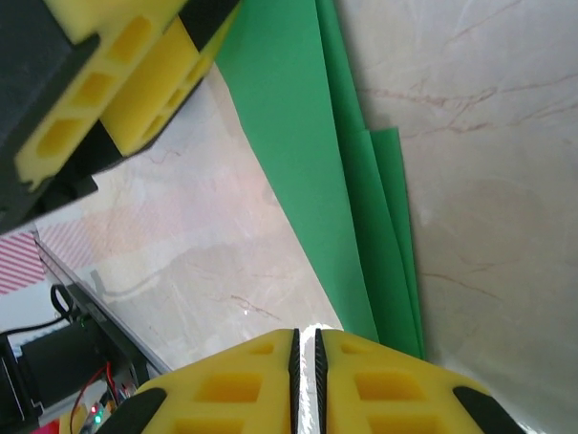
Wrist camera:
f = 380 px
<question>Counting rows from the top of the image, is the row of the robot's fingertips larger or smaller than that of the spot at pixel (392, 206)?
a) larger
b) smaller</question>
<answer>a)</answer>
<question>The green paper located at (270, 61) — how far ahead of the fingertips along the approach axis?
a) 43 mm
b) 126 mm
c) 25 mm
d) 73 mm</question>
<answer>a)</answer>
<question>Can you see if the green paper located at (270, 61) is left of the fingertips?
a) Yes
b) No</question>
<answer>a)</answer>
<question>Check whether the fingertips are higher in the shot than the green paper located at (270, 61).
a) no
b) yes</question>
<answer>a)</answer>
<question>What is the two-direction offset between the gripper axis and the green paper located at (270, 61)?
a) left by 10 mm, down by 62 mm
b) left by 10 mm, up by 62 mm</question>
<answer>b)</answer>
